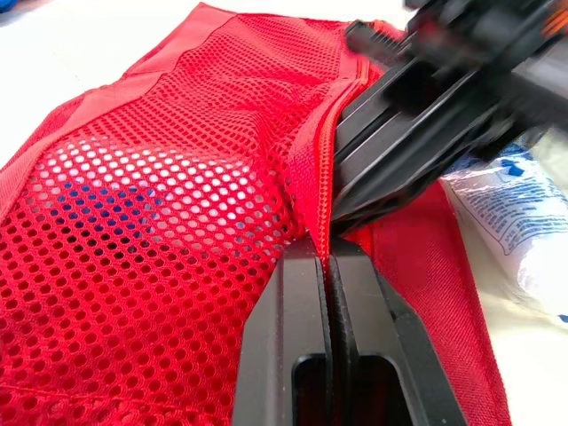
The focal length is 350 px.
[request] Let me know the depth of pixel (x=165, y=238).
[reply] Somewhere near 10.6 centimetres.
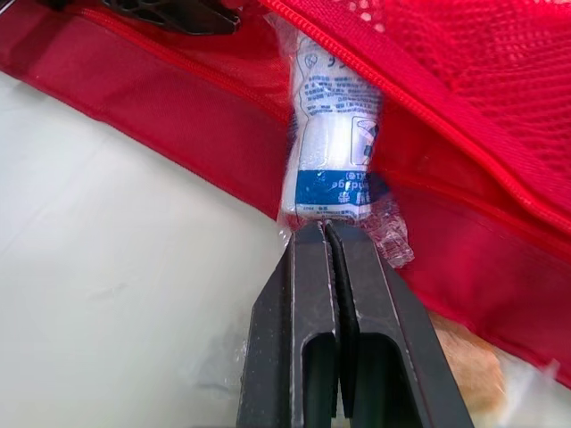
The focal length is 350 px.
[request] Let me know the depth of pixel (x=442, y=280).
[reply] Somewhere near 10.3 centimetres.
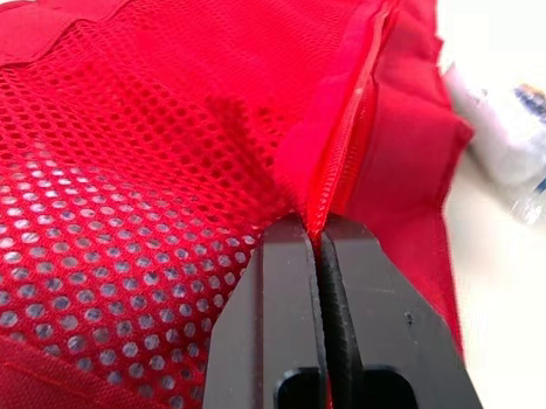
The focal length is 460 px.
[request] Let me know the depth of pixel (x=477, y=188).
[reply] Somewhere near 17.7 centimetres.
